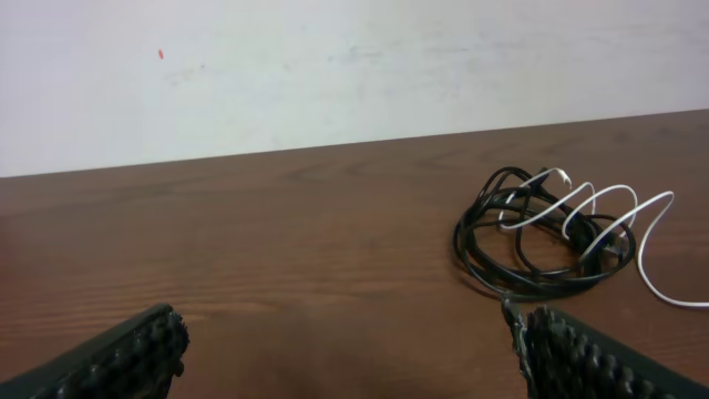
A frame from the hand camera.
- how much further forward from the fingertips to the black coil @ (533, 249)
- 23.4 centimeters.
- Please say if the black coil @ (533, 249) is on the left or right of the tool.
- Right.
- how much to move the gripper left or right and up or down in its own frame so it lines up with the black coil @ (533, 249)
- Right: 17.9 centimeters, down: 13.3 centimeters.
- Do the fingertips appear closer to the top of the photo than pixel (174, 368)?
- Yes.
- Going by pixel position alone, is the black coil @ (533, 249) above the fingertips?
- Yes.
